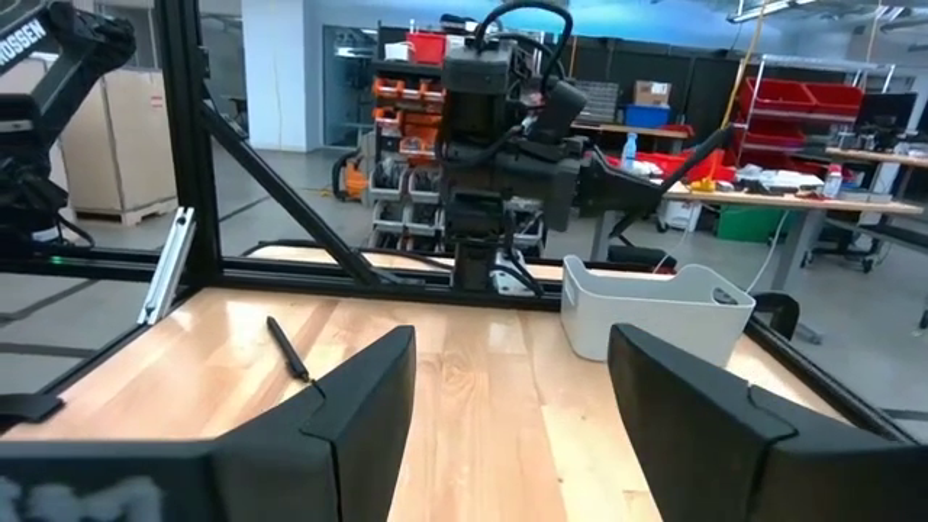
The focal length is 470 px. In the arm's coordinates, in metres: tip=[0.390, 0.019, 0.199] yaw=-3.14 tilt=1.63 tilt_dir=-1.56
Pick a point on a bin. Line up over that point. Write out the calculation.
Bin: pixel (660, 306)
Spot straight below the gripper: below the picture
Offset right in the picture ≈ 0.201 m
Offset up in the picture ≈ 0.357 m
Picture right, in the arm's axes = (cos(yaw), sin(yaw)) = (cos(-3.14), sin(-3.14)) = (-1.000, -0.002)
Picture up, in the arm's axes = (-sin(yaw), cos(yaw)) = (0.002, -1.000)
Move = offset right × picture right + offset up × picture up = 0.201 × (-1.000, -0.002) + 0.357 × (0.002, -1.000) = (-0.200, -0.357) m
Target = tip + move = (0.390, 0.019) + (-0.200, -0.357) = (0.190, -0.338) m
Distance to move = √((-0.200)² + (-0.357)²) = 0.409 m
Lined up to begin with (within 0.02 m)? 0.409 ≥ 0.02, so no
